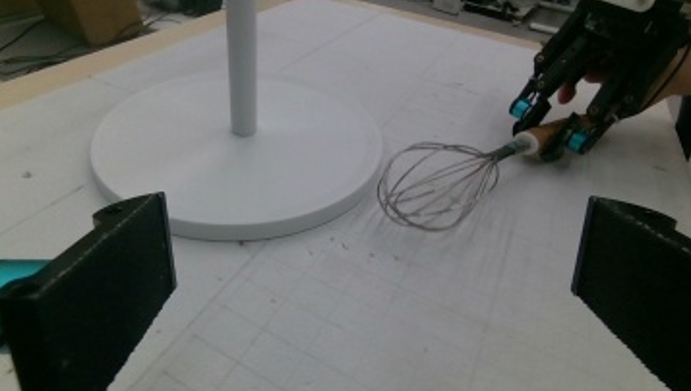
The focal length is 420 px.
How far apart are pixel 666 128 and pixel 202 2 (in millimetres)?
2250

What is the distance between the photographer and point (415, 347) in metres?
0.200

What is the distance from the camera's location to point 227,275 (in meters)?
0.219

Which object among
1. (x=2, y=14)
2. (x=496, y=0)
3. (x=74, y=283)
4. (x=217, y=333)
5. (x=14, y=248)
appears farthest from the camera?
(x=496, y=0)

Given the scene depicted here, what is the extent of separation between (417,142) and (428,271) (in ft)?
0.457

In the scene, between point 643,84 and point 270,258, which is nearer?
point 270,258

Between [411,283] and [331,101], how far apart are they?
0.192m

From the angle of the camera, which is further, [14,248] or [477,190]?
[477,190]

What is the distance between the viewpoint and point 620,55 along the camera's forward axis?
1.024ft

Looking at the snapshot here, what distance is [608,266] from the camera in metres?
0.086

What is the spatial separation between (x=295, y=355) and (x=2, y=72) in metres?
2.064

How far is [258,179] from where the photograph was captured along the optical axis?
0.884 feet

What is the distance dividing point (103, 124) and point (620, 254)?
32.0cm

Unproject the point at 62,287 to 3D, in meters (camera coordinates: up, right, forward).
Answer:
(-0.013, -0.039, 0.057)

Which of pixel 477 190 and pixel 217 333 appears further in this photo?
pixel 477 190

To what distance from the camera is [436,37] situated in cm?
56.1

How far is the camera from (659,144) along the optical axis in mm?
391

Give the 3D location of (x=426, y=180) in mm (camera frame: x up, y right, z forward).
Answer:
(11, 58, 305)

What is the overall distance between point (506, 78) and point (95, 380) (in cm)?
49.1

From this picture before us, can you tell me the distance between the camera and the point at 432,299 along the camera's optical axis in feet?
0.733

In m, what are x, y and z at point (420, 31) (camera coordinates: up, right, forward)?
(0.224, 0.103, 0.574)

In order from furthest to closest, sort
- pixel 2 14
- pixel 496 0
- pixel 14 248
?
pixel 496 0 → pixel 2 14 → pixel 14 248

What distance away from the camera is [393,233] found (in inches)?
10.21
